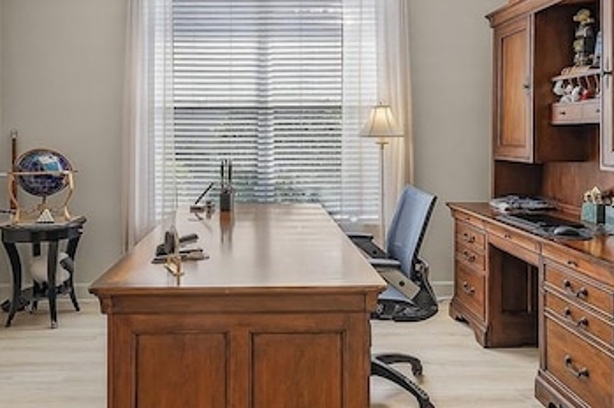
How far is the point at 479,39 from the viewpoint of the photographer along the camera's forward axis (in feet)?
15.3

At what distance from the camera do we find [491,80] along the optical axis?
4.58 m

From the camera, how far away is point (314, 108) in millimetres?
4639

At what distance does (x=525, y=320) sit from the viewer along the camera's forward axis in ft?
12.5

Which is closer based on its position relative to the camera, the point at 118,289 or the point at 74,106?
the point at 118,289

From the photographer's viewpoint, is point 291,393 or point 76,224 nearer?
point 291,393

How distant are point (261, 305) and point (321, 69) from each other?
300 cm

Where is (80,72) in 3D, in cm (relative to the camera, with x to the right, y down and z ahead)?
(-177, -102, 445)

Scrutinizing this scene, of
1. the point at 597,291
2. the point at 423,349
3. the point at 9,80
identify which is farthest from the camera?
the point at 9,80

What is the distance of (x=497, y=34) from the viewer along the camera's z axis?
4.08 meters

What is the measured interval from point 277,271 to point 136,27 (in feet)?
9.88

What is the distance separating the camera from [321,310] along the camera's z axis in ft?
6.42

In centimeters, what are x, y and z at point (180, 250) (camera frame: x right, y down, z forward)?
(-51, 18, 237)

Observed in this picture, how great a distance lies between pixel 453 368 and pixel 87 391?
6.42 ft

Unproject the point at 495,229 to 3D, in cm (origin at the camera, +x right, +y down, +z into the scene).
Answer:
(110, 14, 361)

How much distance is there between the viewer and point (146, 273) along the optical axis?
2.05 meters

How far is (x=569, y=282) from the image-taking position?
8.91 feet

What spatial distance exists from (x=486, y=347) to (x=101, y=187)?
2.96 metres

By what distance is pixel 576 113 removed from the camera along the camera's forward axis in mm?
3300

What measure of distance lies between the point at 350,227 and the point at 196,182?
126 cm

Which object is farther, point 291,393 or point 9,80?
point 9,80

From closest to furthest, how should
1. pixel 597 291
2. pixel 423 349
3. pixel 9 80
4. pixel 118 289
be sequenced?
pixel 118 289 < pixel 597 291 < pixel 423 349 < pixel 9 80

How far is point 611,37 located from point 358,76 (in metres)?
2.05
